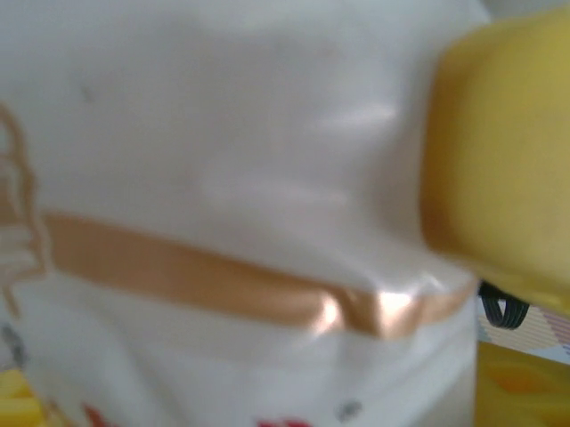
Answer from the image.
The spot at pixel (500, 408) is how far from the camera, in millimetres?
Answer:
Estimated at 55 mm.
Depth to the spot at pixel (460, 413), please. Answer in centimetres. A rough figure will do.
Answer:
The spot at pixel (460, 413) sits about 6 cm away.
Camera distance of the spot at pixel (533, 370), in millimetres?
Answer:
It's roughly 67 mm from the lens.
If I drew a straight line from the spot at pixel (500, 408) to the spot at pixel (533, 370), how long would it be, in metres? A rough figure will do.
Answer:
Roughly 0.02 m.
